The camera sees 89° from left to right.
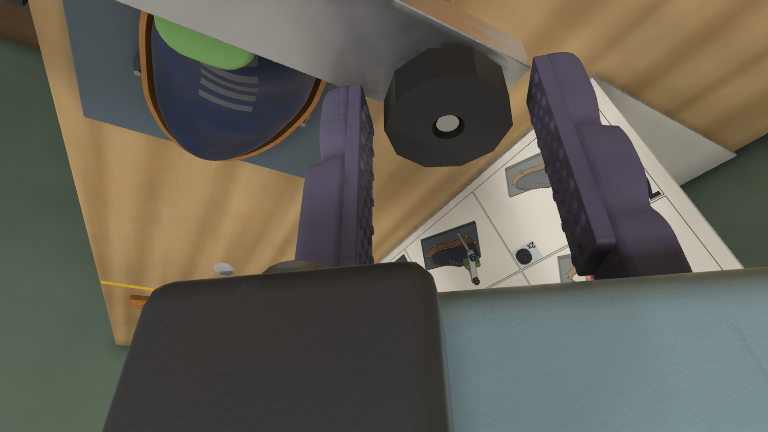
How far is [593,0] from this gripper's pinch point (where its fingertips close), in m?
0.207

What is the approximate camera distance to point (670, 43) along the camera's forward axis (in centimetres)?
26.6

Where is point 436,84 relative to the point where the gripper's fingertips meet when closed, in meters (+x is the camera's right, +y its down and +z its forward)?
(0.016, 0.001, -0.022)

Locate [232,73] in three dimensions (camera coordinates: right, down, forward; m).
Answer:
(-0.058, -0.055, 0.152)

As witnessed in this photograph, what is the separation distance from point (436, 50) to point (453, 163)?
0.033 metres

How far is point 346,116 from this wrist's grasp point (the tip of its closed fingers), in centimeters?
1.6

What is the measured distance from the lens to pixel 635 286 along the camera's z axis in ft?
0.179

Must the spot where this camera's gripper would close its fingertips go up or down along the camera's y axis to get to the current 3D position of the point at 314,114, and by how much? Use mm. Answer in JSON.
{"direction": "up", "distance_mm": 44}

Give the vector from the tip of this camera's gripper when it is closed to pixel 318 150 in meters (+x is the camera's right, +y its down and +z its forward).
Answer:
(-0.051, -0.023, 0.217)

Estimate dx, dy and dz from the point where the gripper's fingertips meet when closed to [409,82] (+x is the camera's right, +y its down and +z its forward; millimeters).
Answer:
(10, 0, -18)

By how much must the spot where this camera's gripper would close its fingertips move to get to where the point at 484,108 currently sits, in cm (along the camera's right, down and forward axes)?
(2.9, 0.5, -1.5)

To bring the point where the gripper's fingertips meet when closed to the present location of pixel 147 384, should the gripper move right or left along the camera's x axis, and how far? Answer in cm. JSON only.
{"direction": "left", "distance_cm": 1.8}

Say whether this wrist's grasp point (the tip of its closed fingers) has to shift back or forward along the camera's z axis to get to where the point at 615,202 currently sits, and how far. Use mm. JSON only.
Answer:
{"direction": "back", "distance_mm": 39}

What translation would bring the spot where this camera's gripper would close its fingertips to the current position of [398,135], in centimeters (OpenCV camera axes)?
(0.8, 1.0, -0.7)

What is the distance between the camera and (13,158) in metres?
0.989

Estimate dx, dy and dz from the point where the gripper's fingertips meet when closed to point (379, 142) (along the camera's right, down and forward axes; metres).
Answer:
(0.000, -0.032, 0.230)

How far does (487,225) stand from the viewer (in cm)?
38.2

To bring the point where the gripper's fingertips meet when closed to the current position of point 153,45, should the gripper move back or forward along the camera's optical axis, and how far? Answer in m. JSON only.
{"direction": "forward", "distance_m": 0.086}

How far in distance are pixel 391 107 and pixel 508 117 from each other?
3.0 centimetres

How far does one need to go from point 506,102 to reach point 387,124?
0.030 metres
